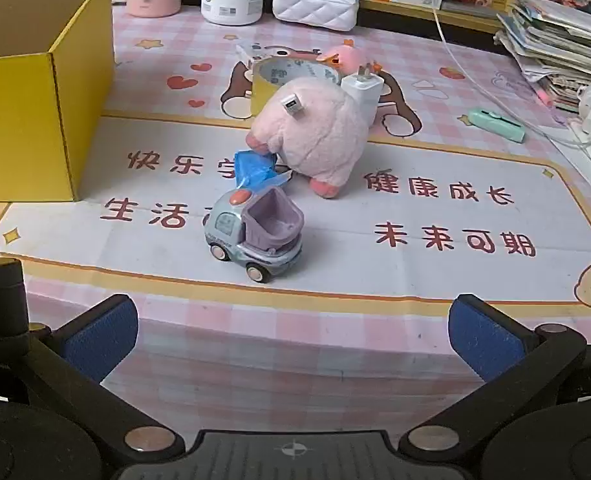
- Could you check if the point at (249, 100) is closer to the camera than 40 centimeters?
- no
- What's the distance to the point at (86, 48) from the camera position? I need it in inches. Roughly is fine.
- roughly 14 inches
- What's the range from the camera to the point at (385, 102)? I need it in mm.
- roughly 516 millimeters
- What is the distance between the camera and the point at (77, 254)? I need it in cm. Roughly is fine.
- roughly 30 centimeters
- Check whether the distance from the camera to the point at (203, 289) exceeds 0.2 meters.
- yes
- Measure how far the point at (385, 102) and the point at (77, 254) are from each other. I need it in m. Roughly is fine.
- roughly 0.36 meters
